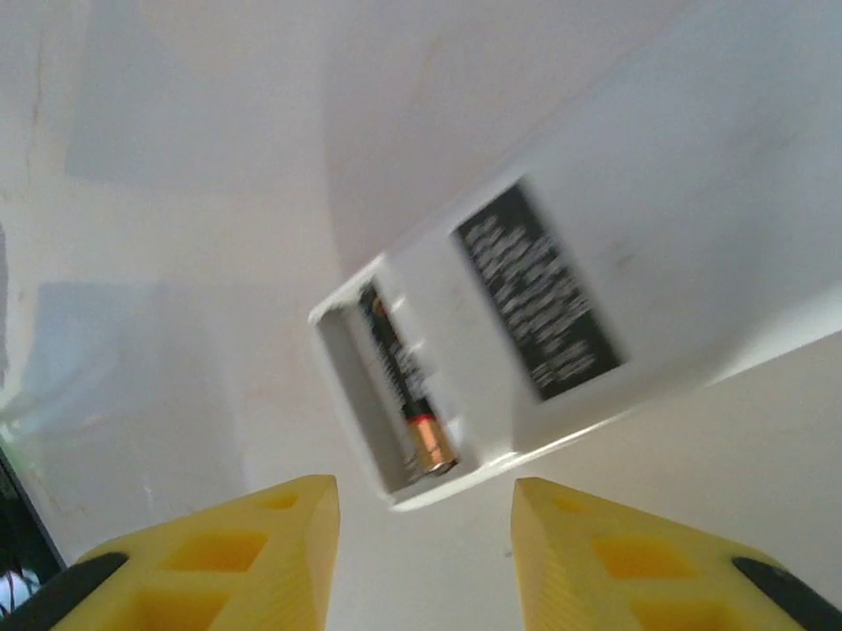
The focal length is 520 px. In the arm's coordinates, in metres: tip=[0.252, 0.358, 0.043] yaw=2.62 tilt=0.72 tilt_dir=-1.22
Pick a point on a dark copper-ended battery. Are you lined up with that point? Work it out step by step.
Dark copper-ended battery: pixel (437, 456)
Spot straight below the gripper: (457, 481)
Error right in the picture ≈ -0.004 m
Error up in the picture ≈ 0.005 m
Picture right, in the arm's axes = (cos(yaw), sin(yaw)) = (cos(2.62), sin(2.62)) = (-0.867, 0.498)
Picture up, in the arm's axes = (-sin(yaw), cos(yaw)) = (-0.498, -0.867)
Move = error right × picture right + error up × picture up = -0.004 × (-0.867, 0.498) + 0.005 × (-0.498, -0.867) = (0.001, -0.006) m
Target = tip + move = (0.252, 0.358) + (0.001, -0.006) = (0.253, 0.352) m
Length of the move = √(0.001² + (-0.006)²) = 0.006 m
Lined up (within 0.02 m)? 0.006 < 0.02, so yes
